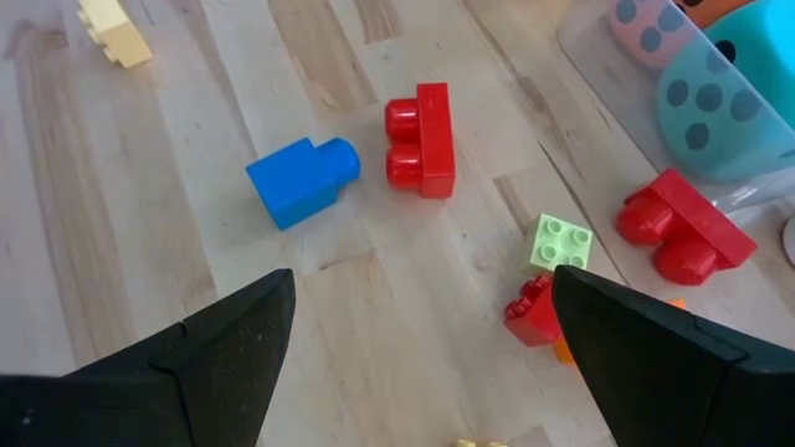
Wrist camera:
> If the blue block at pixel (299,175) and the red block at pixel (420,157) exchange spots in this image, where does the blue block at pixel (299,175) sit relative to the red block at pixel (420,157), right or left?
Right
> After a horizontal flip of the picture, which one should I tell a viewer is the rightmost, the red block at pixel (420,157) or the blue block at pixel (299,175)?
The blue block
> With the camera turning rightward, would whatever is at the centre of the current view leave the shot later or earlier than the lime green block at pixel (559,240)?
Earlier
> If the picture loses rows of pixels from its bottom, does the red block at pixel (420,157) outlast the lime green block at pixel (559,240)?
Yes
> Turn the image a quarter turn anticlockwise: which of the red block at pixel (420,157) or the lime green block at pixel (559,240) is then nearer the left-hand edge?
The red block
